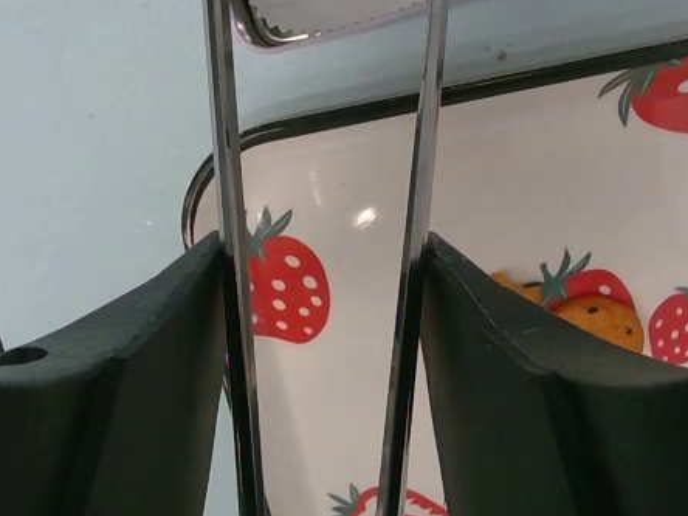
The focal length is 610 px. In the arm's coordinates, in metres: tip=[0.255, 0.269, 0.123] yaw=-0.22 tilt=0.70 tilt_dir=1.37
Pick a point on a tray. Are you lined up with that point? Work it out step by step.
Tray: pixel (673, 205)
Going straight down, the gripper lands at: (330, 167)
Gap right in the image: about 0.142 m
Gap up in the image: about -0.016 m
Image right, in the arm's axes = (cos(yaw), sin(yaw)) = (cos(-0.22), sin(-0.22)) = (0.976, -0.218)
Image up, in the arm's axes = (-sin(yaw), cos(yaw)) = (0.218, 0.976)
Move = gap right * image right + gap up * image up = 0.142 * (0.976, -0.218) + (-0.016) * (0.218, 0.976) = (0.135, -0.047) m
Goal = tip + move = (0.255, 0.269) + (0.135, -0.047) = (0.390, 0.222) m
Distance to move = sqrt(0.135^2 + (-0.047)^2) = 0.143 m
Lined up (within 0.02 m)? 0.143 >= 0.02, so no
